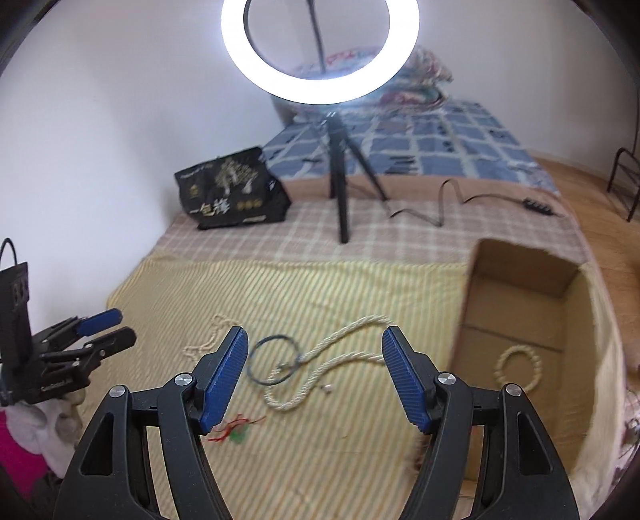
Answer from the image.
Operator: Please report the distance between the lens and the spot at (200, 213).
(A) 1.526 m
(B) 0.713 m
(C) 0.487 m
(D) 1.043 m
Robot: (C)
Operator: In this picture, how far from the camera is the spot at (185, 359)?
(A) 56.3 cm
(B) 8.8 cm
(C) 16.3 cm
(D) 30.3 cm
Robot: (D)
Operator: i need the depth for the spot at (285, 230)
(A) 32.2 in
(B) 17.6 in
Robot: (B)
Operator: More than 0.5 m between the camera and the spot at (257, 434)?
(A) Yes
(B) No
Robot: (B)
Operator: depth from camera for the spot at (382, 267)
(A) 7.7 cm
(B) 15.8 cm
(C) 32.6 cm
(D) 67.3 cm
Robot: (C)
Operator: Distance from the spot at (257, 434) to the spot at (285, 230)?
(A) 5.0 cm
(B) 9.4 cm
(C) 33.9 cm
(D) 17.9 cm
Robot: (C)
